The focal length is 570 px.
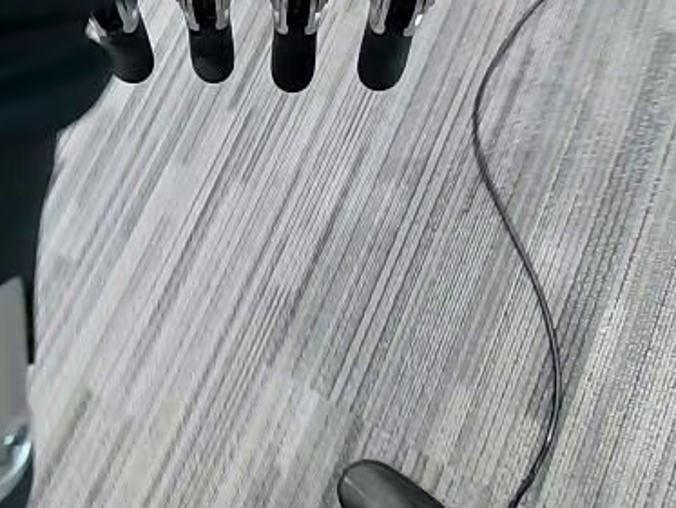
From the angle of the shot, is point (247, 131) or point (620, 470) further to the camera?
point (247, 131)

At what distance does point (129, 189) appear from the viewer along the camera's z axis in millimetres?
823

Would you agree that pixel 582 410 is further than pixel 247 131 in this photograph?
No

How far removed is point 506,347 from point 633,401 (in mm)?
118

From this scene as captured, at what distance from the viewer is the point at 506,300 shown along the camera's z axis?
0.66 metres

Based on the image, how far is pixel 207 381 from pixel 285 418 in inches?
4.29

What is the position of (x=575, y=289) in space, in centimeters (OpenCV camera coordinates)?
(24.0, 3.4, 64.6)

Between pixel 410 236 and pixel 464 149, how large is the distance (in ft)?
0.40

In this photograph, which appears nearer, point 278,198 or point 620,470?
point 620,470

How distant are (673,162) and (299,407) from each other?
0.47 meters

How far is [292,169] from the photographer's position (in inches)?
29.67

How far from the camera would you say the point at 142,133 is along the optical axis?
2.766 ft

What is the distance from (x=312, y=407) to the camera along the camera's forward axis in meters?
0.67

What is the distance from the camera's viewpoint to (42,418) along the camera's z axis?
76.1cm

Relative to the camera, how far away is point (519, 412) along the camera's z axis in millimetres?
631

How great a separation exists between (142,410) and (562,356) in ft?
1.61

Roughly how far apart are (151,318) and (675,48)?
2.283ft

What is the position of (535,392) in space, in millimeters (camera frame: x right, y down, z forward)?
(194, 137, 631)

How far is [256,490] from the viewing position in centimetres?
66.5

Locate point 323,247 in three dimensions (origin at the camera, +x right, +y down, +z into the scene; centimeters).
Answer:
(-1.9, -0.9, 71.5)

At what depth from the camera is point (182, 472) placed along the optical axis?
689mm
